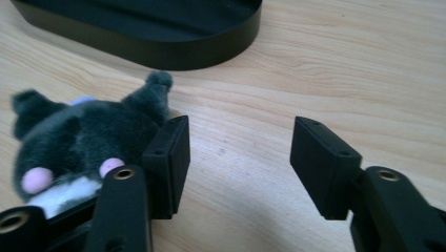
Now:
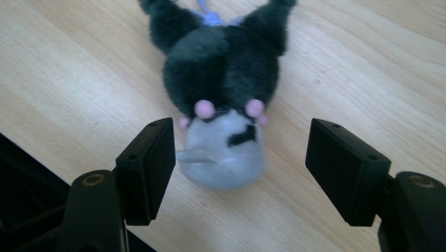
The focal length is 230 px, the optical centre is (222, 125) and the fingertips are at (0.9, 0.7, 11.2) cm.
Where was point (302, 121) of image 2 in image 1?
[214, 198]
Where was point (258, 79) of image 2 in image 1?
[117, 137]
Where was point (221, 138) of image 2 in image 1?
[47, 207]
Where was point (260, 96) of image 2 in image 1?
[120, 155]
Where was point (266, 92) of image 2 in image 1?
[133, 154]
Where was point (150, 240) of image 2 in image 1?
out of view
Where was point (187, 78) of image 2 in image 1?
[26, 150]
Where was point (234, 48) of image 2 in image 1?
[89, 113]
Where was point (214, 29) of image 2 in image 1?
[74, 105]
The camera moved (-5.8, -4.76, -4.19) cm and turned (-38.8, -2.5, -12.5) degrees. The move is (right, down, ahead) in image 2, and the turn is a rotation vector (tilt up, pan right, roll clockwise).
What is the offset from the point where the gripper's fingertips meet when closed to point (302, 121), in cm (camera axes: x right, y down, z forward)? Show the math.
Same point in image 1: (214, 198)
Lens distortion: small
Corrected for the turn = (214, 198) rotated by (38.8, 2.5, 12.5) degrees = (226, 35)
Shift in y = 35 - 121 = -86 px
Pixels from centre = 35 - 125 = -90 px
Depth = (focal length · move down - pixels from centre · move ahead) / shift = (230 · (-4.76) - (-90) · (-4.19)) / (-86) = (-1094.8 - 377.1) / (-86) = -1471.9 / (-86) = 17.1 cm
Right of the camera = (x - centre x) · depth / focal length = (302 - 222) · 17.1 / 230 = 5.9 cm
Down from the camera = (y - centre y) · depth / focal length = (121 - 125) · 17.1 / 230 = -0.3 cm
Offset = (right, down, depth) - fingertips = (5.9, -0.3, 17.1) - (0.9, 0.7, 11.2) = (5.0, -1.0, 5.9) cm
Between the fingers? no
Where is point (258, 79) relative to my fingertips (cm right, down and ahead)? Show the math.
Same point in image 1: (117, 137)
Lens distortion: small
Corrected for the turn = (117, 137) rotated by (38.8, 2.5, 12.5) degrees = (123, -70)
Shift in y = -70 - 79 = -149 px
Pixels from centre = -70 - 125 = -195 px
Depth = (focal length · move down - pixels from centre · move ahead) / shift = (230 · (-4.76) - (-195) · (-4.19)) / (-149) = (-1094.8 - 817.05) / (-149) = -1911.85 / (-149) = 12.8 cm
Right of the camera = (x - centre x) · depth / focal length = (258 - 222) · 12.8 / 230 = 2.0 cm
Down from the camera = (y - centre y) · depth / focal length = (79 - 125) · 12.8 / 230 = -2.6 cm
Offset = (right, down, depth) - fingertips = (2.0, -2.6, 12.8) - (0.9, 0.7, 11.2) = (1.1, -3.3, 1.6) cm
Between the fingers? no
